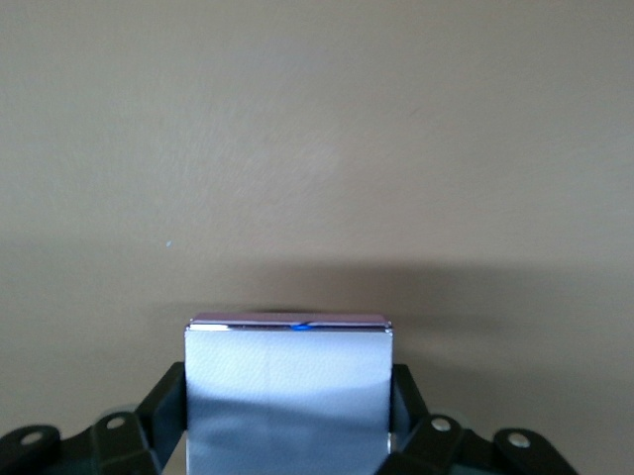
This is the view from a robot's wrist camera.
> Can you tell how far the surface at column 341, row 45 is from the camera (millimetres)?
~175 millimetres
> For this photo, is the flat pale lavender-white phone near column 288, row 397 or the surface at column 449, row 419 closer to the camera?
the surface at column 449, row 419
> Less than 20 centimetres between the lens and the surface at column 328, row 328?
yes
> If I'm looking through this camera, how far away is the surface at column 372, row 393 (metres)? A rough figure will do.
~0.13 metres
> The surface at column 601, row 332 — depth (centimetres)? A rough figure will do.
~18 centimetres
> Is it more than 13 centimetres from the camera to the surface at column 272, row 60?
yes
